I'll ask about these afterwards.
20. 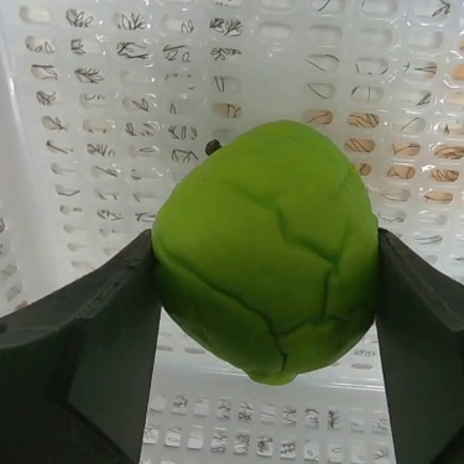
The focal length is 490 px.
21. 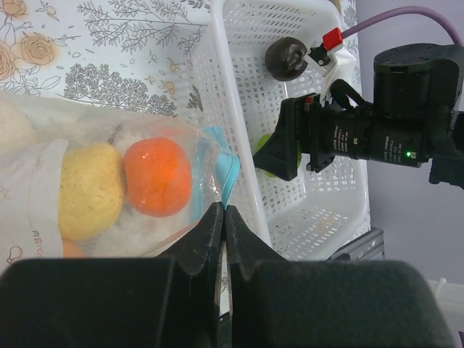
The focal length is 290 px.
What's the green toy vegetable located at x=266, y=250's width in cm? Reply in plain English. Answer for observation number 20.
From the image, the width of the green toy vegetable located at x=266, y=250 is estimated at 6.1 centimeters.
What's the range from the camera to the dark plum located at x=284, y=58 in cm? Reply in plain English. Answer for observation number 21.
The range from the camera to the dark plum located at x=284, y=58 is 41.9 centimeters.
